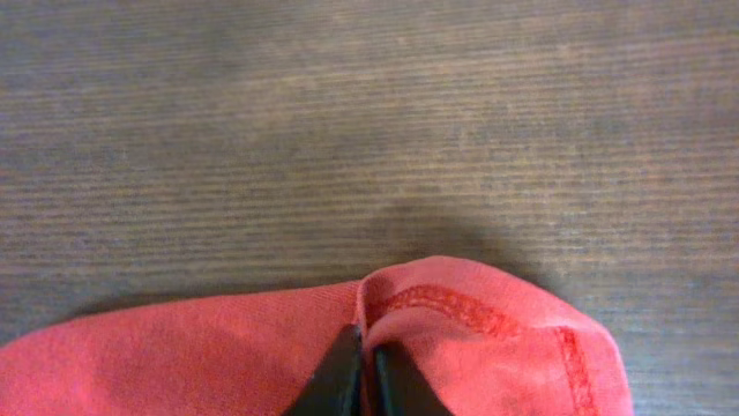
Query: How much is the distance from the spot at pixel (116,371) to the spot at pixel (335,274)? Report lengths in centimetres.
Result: 6.6 cm
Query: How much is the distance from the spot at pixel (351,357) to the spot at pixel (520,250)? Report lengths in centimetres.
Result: 6.0 cm
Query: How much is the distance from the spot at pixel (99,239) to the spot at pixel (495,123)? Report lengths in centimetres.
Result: 12.6 cm
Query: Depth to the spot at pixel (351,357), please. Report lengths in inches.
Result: 2.9 in
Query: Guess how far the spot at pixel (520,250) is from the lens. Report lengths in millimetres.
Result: 106 mm
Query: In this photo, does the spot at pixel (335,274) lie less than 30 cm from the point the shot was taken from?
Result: yes
